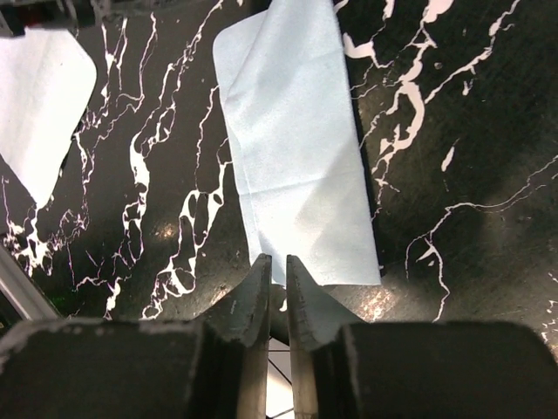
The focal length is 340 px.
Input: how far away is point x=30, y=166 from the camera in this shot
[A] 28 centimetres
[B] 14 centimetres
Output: A
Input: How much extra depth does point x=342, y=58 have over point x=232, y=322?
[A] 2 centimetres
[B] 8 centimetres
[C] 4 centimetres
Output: B
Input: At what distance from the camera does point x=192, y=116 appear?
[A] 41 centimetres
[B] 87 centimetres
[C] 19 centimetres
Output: C
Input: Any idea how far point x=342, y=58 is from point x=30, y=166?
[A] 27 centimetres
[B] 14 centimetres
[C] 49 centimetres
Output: A
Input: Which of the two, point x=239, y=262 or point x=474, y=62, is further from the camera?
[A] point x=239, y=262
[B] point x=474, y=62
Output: A
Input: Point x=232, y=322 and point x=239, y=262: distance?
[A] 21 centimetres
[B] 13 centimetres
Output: B
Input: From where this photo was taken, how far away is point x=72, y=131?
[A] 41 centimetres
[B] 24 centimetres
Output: B
